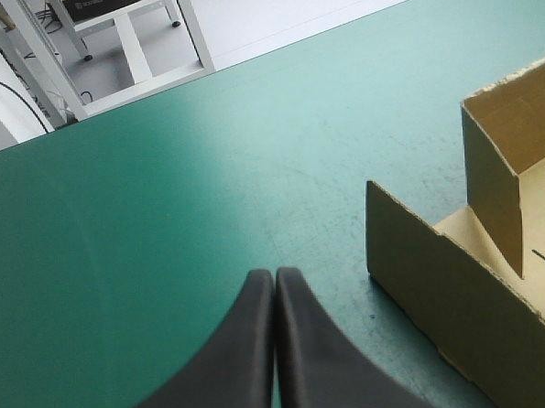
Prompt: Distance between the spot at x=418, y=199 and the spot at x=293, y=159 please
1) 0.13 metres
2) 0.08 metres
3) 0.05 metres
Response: 1) 0.13 metres

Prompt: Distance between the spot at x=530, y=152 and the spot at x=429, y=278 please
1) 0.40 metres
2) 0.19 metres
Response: 2) 0.19 metres

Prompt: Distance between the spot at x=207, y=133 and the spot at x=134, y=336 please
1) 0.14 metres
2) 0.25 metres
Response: 2) 0.25 metres

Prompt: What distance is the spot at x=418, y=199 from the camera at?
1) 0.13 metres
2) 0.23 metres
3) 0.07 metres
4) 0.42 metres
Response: 4) 0.42 metres

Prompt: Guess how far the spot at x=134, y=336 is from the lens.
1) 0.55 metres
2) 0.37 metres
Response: 2) 0.37 metres

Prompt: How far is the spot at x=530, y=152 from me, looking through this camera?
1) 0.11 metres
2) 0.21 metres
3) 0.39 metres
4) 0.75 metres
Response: 3) 0.39 metres

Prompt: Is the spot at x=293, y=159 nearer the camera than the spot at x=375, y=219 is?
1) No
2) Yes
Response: 1) No

